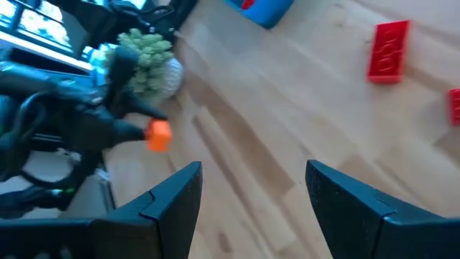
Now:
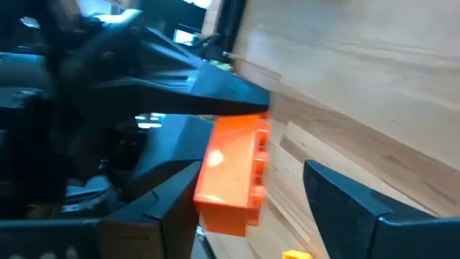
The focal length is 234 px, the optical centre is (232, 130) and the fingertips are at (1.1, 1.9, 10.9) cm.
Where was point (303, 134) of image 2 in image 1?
[210, 118]
